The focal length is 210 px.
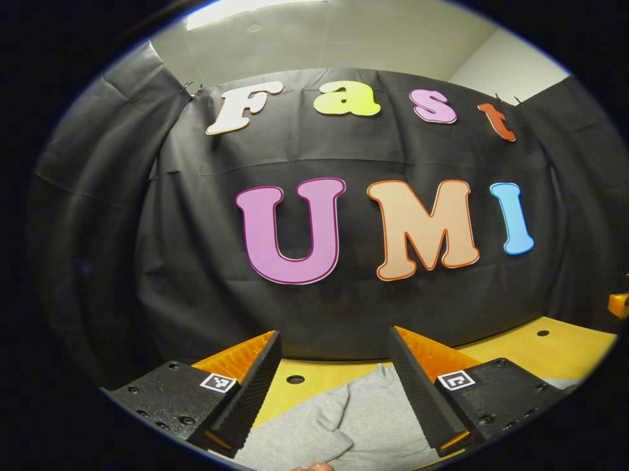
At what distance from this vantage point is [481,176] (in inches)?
20.01

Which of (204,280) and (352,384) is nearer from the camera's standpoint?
(352,384)

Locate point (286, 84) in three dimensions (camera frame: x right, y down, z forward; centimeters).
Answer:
(-13.6, -70.9, 64.6)

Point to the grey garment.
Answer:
[347, 425]

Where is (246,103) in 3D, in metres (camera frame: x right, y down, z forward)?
(-0.283, -0.589, 0.644)

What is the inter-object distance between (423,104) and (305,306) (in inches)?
35.53

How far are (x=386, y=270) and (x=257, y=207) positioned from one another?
40.1cm

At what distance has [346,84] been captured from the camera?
61.1 cm

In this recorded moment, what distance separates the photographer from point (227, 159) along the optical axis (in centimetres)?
60.5

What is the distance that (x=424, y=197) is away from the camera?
52.2 cm

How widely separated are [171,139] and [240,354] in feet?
2.91

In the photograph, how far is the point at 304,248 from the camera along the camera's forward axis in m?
0.56

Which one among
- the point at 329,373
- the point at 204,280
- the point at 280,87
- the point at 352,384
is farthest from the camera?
the point at 280,87

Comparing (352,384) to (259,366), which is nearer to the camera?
(259,366)

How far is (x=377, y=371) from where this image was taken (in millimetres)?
446

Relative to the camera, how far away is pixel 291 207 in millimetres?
566

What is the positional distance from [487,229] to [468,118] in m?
0.54

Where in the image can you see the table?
(557, 350)

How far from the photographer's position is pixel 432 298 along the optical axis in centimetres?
49.5
